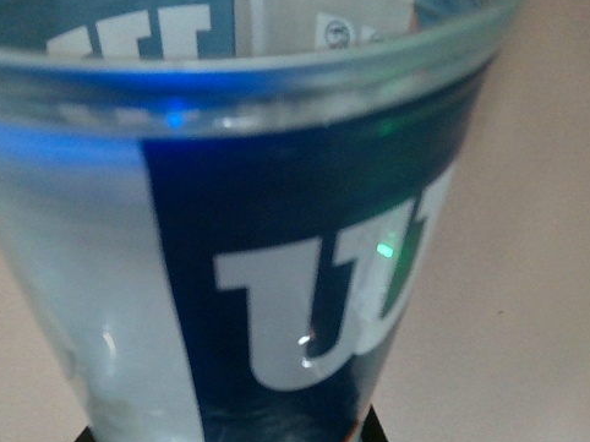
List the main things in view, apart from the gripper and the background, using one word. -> Container
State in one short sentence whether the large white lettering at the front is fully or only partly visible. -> The large white lettering is only partly visible.
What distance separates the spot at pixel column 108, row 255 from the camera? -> 0.142 meters
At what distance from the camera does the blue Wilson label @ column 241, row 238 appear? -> 0.154 meters
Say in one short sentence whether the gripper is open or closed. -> The gripper is open, with its dark tips spread apart.
